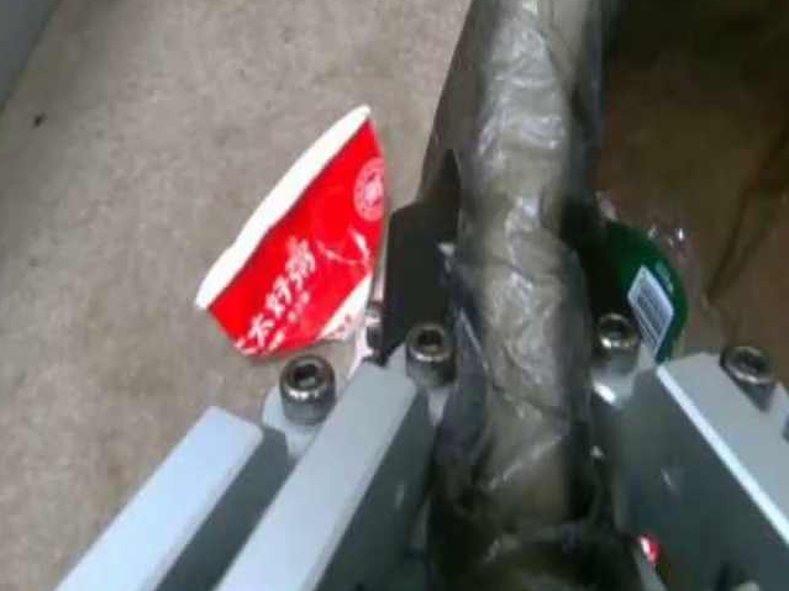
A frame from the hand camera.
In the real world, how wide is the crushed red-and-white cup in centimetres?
9.9
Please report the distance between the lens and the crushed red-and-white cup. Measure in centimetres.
45.3
